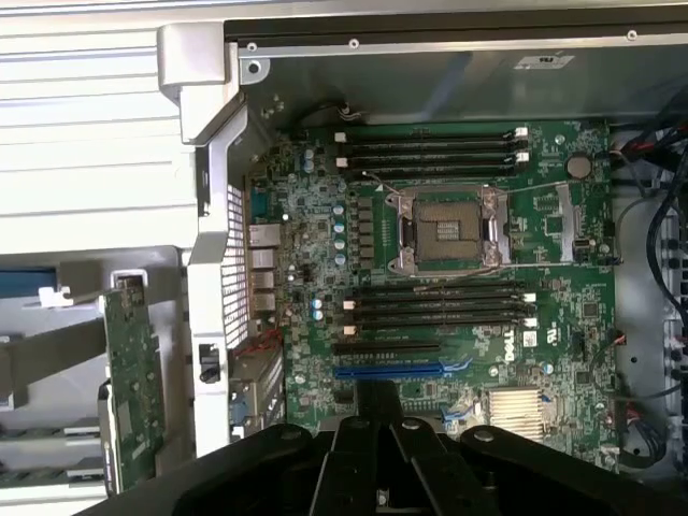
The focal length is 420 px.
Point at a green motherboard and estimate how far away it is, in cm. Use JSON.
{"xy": [445, 249], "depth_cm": 35.4}
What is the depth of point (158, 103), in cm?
37.7
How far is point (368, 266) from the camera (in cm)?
35.2
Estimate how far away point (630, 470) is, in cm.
36.4
